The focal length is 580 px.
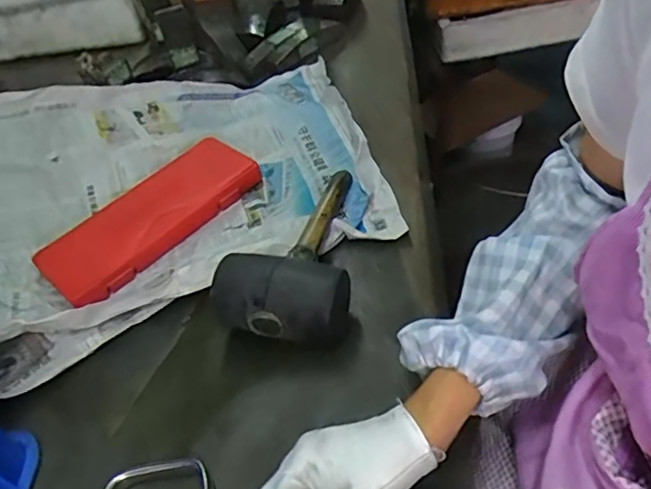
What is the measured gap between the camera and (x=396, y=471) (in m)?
0.366

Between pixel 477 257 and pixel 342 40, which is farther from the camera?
pixel 342 40

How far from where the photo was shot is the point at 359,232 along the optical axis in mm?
611

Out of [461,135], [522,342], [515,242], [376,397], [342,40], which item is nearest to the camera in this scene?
[522,342]

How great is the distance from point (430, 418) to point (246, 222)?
330mm

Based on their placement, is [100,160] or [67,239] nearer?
[67,239]

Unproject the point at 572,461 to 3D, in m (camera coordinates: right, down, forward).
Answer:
(0.166, 0.146, 0.392)

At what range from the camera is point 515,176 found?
1902 mm

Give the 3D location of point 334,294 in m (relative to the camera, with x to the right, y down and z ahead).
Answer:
(0.007, 0.042, 0.491)

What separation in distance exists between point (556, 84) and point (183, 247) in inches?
61.49

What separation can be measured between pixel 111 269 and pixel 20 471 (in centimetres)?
21.1

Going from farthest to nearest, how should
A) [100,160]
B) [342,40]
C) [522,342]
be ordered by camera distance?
1. [342,40]
2. [100,160]
3. [522,342]

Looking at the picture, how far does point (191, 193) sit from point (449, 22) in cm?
87.3

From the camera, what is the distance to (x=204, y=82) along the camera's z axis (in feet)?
2.597

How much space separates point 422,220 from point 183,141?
0.322m

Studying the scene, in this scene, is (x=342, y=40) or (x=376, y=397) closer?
(x=376, y=397)

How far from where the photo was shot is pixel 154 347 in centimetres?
56.6

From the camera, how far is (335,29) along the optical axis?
0.943 metres

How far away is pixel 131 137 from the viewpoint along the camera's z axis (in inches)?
28.08

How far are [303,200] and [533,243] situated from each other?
302mm

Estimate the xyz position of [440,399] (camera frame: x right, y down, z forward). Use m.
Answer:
(0.076, 0.103, 0.388)

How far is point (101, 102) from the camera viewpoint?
0.703m

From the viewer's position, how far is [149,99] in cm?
72.8
